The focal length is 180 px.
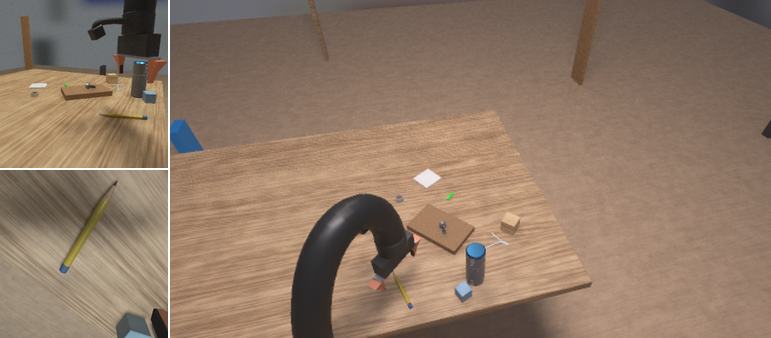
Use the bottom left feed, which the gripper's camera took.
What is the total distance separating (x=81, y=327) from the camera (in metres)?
1.313

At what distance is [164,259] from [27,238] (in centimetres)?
17.6

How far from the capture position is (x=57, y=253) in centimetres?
23.5

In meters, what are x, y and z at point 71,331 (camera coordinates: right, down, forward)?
(-0.093, 0.566, 1.333)

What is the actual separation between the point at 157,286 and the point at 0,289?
1.109 meters

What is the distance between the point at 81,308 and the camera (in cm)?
27.9

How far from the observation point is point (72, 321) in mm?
1280

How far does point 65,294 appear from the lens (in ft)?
0.874

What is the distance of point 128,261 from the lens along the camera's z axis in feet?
0.783

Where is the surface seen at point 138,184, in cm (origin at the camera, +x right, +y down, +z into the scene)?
(5.8, -7.4, 19.4)

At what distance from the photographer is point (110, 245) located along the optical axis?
0.228 metres

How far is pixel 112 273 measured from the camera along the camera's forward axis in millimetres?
248

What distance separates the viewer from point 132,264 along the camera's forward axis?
0.241 metres

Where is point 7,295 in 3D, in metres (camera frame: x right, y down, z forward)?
(-0.489, 0.265, 1.177)

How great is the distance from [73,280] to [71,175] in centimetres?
13.3
